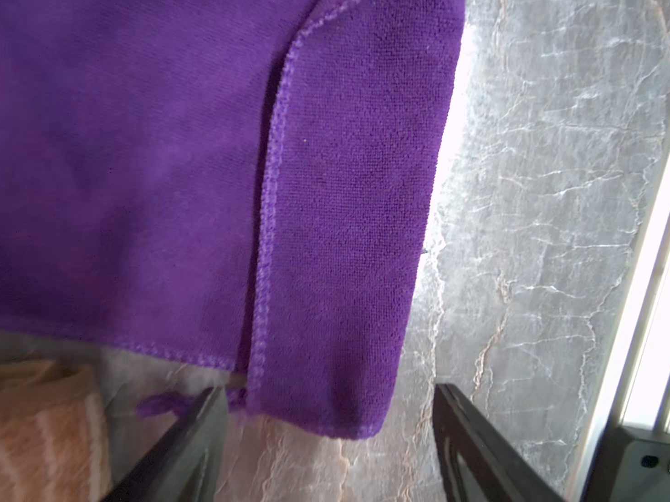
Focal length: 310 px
**To get closer to the orange-brown striped dishcloth seen at column 3, row 432, which way should the gripper slide sideways in the camera's view, left or right?**
left

**I want to add a text label beside the orange-brown striped dishcloth seen at column 3, row 432 on its side away from the gripper. Should it go to the left or right of the orange-brown striped dishcloth seen at column 3, row 432?**
left

